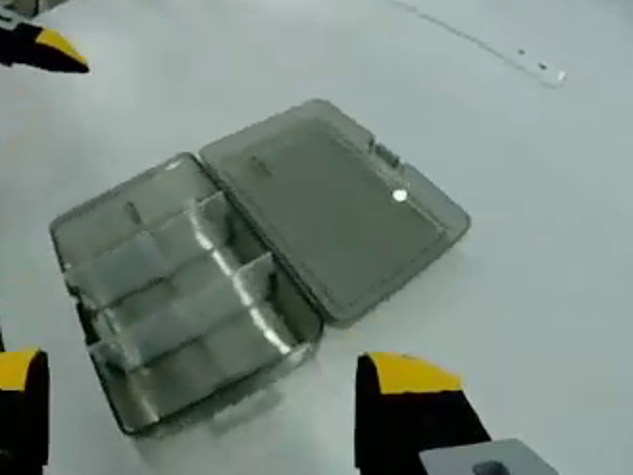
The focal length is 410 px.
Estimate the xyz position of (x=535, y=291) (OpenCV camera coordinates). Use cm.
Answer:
(15.6, 4.2, 25.6)

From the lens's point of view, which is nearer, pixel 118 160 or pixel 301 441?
pixel 301 441

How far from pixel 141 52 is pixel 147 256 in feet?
1.08

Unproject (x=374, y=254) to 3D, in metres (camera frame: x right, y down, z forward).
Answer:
(0.035, 0.011, 0.246)

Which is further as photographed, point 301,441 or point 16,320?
point 16,320

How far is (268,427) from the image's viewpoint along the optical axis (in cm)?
21.1

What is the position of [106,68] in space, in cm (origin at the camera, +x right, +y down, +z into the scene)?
(-25.0, -20.6, 41.6)

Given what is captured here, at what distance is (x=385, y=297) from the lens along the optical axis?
8.60 inches

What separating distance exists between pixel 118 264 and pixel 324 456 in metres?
0.17

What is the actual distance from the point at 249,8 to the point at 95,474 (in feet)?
1.79

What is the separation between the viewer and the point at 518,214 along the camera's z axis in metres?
0.29

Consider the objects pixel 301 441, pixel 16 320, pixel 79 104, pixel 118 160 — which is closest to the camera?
pixel 301 441

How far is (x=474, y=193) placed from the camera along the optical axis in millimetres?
302

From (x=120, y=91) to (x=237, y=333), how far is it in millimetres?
311

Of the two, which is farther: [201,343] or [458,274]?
[458,274]

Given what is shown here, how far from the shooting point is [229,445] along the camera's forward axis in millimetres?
204

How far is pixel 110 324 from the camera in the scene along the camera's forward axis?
238mm

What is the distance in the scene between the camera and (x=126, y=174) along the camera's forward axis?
0.32 metres

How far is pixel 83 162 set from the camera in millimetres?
324

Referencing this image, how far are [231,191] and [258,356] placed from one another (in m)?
0.11

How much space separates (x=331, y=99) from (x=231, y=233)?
17.6 centimetres

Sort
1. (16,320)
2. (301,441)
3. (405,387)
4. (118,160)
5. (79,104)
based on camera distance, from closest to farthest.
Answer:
1. (405,387)
2. (301,441)
3. (16,320)
4. (118,160)
5. (79,104)

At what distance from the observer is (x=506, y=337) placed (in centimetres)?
23.9
